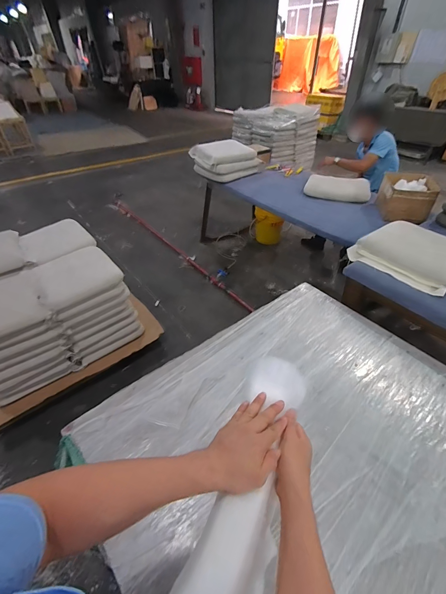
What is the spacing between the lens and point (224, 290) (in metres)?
2.427

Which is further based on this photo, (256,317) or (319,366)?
(256,317)

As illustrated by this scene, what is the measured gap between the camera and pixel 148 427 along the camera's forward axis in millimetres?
909

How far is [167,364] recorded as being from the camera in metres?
1.100

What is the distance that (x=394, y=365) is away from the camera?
1074mm

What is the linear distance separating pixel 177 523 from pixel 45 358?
46.39 inches

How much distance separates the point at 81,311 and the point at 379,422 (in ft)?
4.771

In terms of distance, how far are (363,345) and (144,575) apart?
3.288ft

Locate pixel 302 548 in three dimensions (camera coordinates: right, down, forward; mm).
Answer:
(112, 354, 405)

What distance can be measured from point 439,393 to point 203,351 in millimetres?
844

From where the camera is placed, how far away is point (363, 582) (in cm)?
64.3

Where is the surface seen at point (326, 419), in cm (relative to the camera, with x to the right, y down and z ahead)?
(33.4, 39.6, 93.0)

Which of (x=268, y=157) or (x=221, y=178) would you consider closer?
(x=221, y=178)

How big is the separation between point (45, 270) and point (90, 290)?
358mm

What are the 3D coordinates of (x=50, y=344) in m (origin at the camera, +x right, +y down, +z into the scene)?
(-0.910, 0.248, 1.519)

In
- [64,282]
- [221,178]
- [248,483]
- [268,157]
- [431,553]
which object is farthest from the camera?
[268,157]

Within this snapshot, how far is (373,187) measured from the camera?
2.332m

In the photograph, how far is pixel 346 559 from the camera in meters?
0.674

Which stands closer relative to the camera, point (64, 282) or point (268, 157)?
point (64, 282)

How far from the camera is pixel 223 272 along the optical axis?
246.0 cm

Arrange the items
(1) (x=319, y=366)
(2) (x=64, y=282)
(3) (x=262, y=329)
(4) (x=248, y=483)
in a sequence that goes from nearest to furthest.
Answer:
(4) (x=248, y=483), (1) (x=319, y=366), (3) (x=262, y=329), (2) (x=64, y=282)

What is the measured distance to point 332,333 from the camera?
121.6cm

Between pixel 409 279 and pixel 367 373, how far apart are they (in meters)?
0.492
